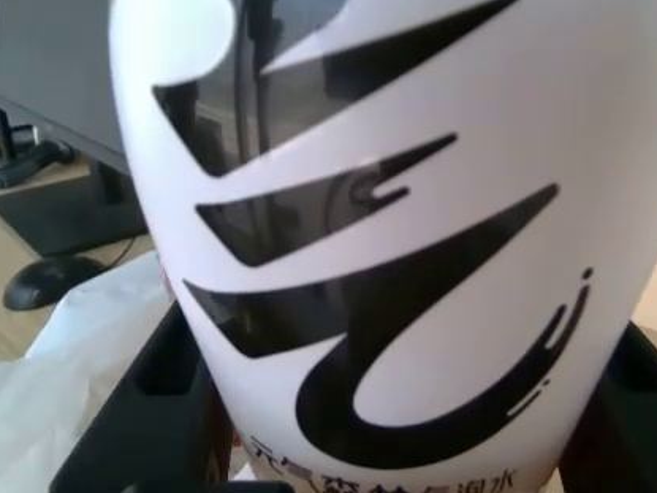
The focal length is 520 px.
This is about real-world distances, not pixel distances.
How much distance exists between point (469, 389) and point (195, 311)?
0.120ft

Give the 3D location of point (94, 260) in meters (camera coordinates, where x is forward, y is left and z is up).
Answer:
(0.523, 0.232, -0.015)

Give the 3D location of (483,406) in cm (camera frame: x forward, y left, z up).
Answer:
(6.5, -2.0, -2.0)

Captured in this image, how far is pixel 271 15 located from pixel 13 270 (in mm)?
580

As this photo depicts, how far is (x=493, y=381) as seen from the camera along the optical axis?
63mm

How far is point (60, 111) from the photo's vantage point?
59.5 centimetres

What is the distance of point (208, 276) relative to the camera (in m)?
0.063

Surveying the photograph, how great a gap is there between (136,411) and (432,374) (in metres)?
0.045

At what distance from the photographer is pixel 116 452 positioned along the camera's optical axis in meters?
0.071

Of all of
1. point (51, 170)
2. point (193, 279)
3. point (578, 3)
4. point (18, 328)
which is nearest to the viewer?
point (578, 3)

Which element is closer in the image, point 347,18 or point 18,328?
point 347,18

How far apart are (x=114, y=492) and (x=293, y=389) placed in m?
0.026

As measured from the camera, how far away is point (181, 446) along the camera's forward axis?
72 mm

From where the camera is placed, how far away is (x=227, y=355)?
7.0 centimetres

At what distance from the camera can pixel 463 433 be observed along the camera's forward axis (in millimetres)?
67

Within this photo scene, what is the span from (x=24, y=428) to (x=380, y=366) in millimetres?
286

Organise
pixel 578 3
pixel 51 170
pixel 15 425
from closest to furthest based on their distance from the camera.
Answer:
pixel 578 3 → pixel 15 425 → pixel 51 170

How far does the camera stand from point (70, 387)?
309mm

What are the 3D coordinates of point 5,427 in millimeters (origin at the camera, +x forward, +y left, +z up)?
(268, 165, -93)

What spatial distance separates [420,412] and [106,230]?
0.600 metres

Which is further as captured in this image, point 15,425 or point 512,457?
point 15,425

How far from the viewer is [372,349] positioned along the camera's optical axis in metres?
0.061

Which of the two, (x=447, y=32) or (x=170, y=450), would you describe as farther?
(x=170, y=450)
